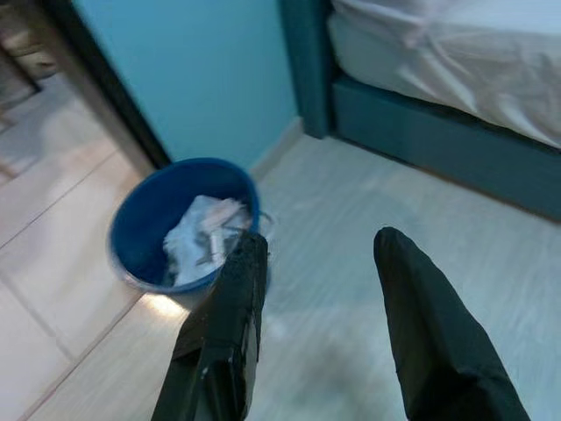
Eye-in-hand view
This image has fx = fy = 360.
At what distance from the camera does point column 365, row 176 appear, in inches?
39.4 in.
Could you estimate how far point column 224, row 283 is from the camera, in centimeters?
7.7 cm.
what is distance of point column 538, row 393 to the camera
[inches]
25.6 in.
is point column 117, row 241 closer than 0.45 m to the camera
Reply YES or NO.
NO.
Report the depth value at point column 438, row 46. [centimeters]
67.0 cm.
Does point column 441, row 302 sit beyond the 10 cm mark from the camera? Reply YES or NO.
NO.
